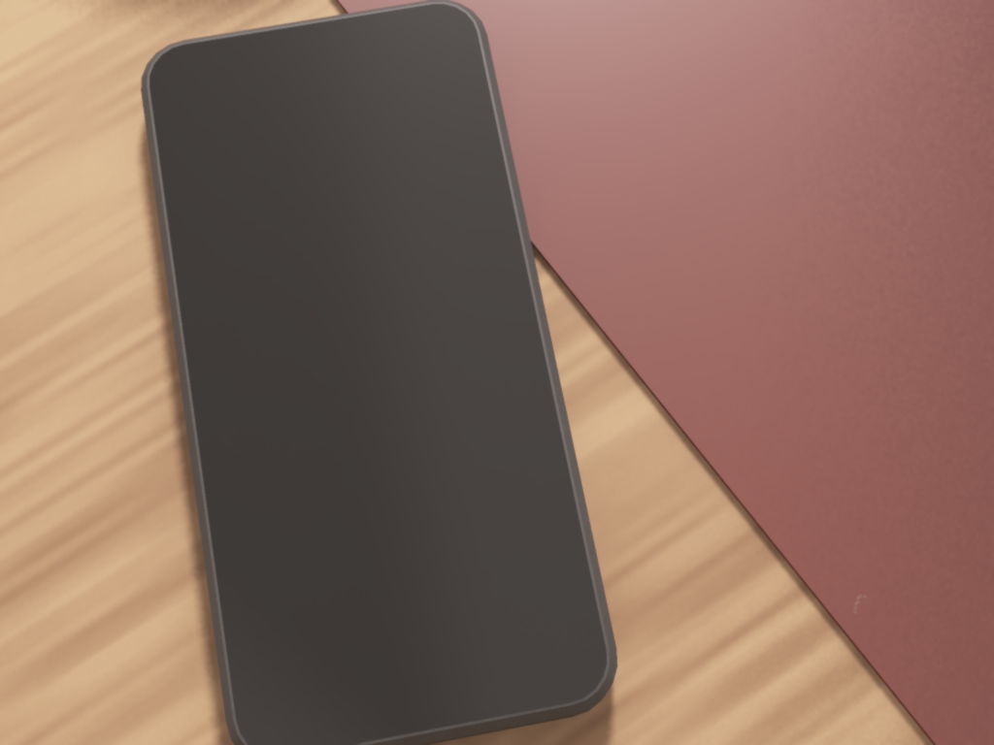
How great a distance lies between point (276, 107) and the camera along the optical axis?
30.6 centimetres

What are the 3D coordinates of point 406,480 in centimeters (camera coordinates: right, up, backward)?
(-1.6, -2.0, -28.4)

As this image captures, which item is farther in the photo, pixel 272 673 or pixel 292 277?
pixel 292 277

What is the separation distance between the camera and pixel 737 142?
31.4cm

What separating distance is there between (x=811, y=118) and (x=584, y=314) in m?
0.062

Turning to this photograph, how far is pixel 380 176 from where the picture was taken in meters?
0.302

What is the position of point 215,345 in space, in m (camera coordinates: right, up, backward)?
(-0.052, 0.005, -0.291)

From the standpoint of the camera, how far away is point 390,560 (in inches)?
11.00

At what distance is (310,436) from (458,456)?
0.027m

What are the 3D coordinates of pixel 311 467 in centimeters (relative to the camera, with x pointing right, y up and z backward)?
(-3.4, -1.7, -28.5)

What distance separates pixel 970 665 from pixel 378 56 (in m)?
0.161

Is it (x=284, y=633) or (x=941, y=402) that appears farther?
(x=941, y=402)

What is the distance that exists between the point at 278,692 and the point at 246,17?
0.139 metres

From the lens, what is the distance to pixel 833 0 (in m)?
0.324

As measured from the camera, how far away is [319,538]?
28.1 centimetres

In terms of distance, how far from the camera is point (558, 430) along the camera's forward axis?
0.287 meters

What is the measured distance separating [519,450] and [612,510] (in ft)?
0.072

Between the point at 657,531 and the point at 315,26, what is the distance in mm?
120

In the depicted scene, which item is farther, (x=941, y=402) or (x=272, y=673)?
(x=941, y=402)

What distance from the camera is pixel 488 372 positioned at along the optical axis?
29.0 cm

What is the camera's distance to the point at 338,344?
11.48 inches
